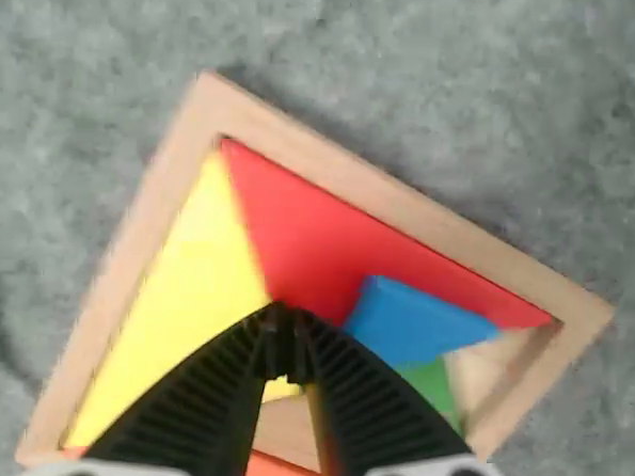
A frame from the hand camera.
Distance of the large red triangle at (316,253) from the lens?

around 11.8 centimeters

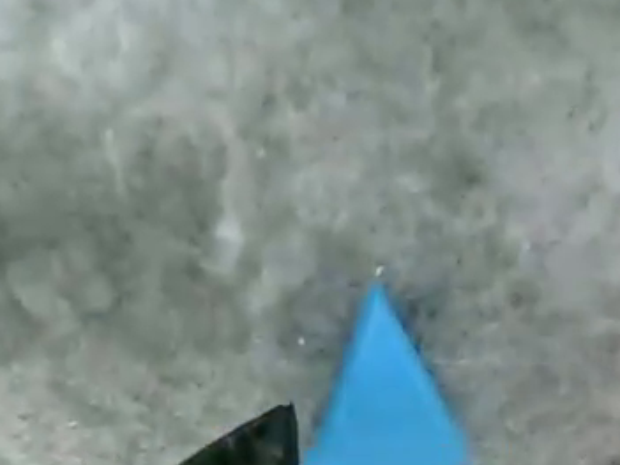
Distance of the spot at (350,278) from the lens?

around 13.8 centimeters

